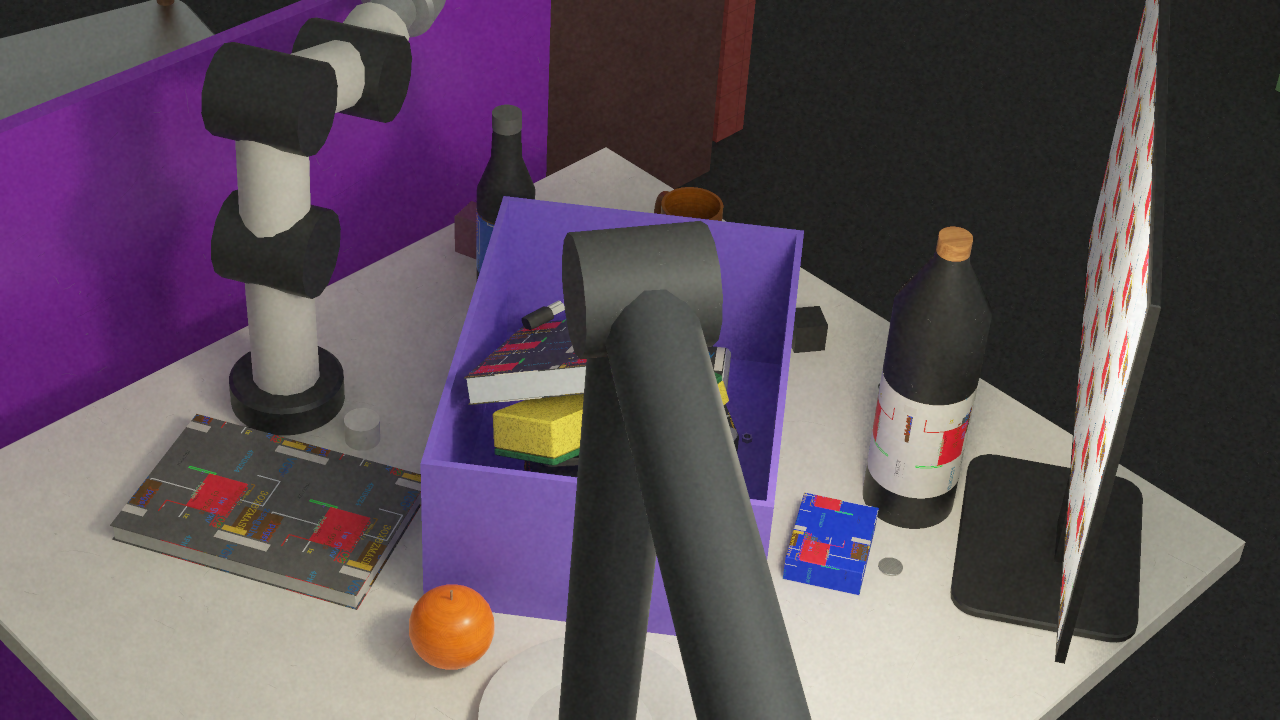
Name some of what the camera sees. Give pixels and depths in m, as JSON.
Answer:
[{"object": "sponge", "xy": [539, 429], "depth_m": 1.776}, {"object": "cube", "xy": [809, 330], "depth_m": 2.134}]

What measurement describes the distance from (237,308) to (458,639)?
2.224 feet

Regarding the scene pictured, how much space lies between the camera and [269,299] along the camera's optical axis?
1.929 m

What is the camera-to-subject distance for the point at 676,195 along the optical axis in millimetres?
2185

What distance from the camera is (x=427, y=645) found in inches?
68.95

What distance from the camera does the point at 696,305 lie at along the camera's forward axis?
1126 millimetres

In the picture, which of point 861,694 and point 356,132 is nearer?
point 861,694

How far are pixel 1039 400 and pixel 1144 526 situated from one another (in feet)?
4.649

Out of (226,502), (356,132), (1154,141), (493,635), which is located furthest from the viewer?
(356,132)

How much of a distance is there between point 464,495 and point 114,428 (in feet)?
1.451

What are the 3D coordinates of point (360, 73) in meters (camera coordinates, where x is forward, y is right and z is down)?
(1.943, -0.264, -0.270)

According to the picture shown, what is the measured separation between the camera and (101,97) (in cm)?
199.9

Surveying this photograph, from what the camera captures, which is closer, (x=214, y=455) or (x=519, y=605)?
(x=519, y=605)

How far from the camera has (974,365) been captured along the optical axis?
72.55 inches

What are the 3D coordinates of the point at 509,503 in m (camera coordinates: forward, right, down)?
(1.756, -0.111, 0.122)

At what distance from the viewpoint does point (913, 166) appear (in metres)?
3.890

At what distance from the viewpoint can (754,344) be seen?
2117mm

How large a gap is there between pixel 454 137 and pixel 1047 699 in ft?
3.285
